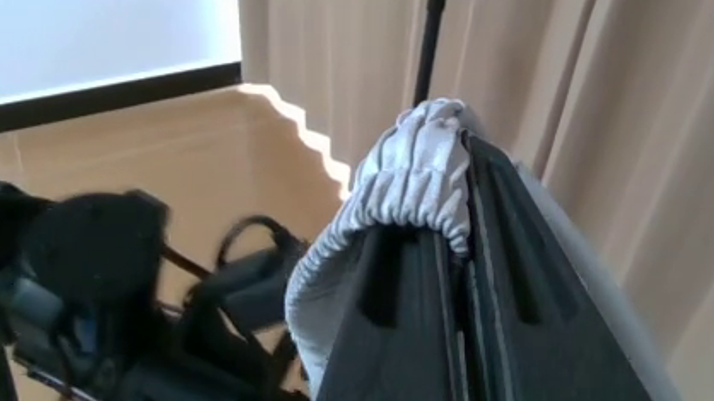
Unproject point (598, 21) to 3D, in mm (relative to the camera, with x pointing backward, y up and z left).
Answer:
(-713, 243, -326)

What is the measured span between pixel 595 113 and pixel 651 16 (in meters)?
0.164

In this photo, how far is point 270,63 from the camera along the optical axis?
5.254ft

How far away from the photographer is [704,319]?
742 mm

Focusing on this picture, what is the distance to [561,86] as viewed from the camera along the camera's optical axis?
80.3 centimetres

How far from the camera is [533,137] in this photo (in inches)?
34.31

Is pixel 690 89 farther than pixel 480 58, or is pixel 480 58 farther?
pixel 480 58

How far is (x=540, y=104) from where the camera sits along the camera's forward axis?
0.832 meters

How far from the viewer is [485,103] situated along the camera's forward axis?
2.957 ft

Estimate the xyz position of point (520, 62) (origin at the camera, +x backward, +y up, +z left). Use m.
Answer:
(-0.783, 0.202, -0.238)

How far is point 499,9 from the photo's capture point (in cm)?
78.9

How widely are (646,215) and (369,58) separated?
627 millimetres

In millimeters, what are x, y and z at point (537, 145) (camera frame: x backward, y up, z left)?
(-878, 89, -293)

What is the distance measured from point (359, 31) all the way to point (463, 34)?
27.3 cm

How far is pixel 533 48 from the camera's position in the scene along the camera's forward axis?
30.08 inches

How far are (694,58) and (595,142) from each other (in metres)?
0.177

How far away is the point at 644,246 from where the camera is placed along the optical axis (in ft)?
2.587

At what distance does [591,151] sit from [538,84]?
12.8 cm

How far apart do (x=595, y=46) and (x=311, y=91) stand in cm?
86.2
